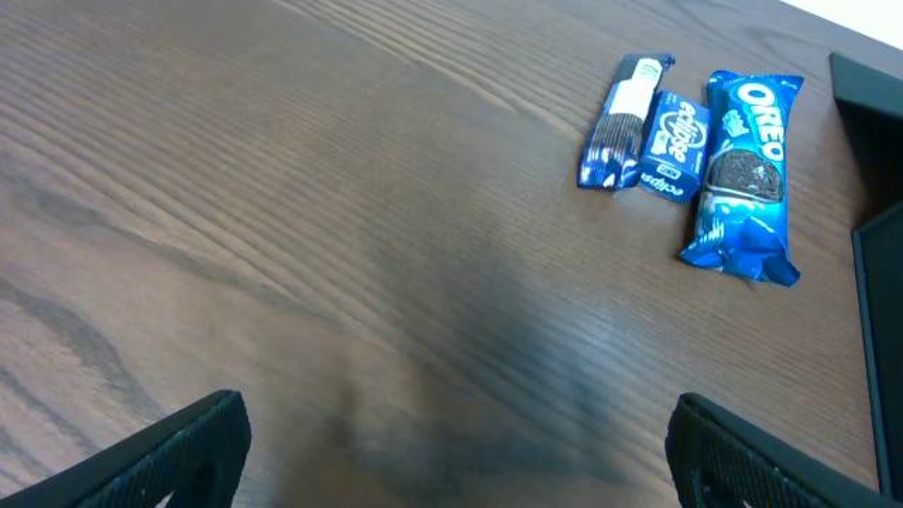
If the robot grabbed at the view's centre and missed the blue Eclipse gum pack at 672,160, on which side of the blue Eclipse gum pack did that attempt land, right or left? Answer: left
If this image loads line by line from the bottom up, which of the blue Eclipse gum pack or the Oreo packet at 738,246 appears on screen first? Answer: the Oreo packet
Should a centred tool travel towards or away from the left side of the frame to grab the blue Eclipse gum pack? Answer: away from
